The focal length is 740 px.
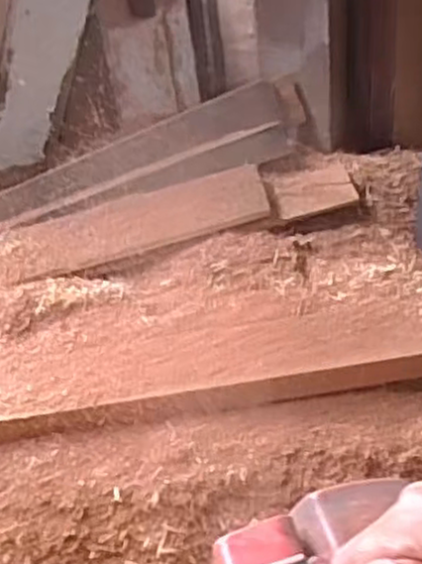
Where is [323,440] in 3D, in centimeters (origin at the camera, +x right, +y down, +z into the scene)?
(12.9, 18.3, 83.9)

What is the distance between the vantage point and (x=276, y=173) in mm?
1117

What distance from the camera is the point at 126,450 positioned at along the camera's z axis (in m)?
0.813

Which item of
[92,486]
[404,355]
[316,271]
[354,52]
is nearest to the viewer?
[92,486]

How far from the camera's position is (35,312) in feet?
3.064

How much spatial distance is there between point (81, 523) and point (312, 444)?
0.893 feet

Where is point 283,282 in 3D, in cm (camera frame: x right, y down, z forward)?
(9.8, 0.1, 99.7)

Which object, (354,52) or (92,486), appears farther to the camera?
(354,52)

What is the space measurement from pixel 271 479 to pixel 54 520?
242 mm

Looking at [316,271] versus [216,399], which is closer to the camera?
[216,399]

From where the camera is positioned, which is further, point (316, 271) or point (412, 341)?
point (316, 271)

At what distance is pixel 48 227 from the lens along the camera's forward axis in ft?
3.497

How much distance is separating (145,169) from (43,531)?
547 millimetres

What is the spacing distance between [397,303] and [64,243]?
0.460 metres

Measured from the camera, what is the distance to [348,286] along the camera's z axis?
100.0 cm

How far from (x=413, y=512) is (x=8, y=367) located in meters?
0.643

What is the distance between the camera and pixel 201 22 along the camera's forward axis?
1.191 m

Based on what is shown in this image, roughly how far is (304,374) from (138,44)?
0.588m

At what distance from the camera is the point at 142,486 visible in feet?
2.594

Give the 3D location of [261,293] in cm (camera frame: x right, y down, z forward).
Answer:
(6.7, 1.7, 98.4)

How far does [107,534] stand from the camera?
2.583 feet

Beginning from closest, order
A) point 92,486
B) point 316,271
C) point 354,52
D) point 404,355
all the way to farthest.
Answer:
point 92,486, point 404,355, point 316,271, point 354,52

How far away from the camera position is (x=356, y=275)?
102.1cm
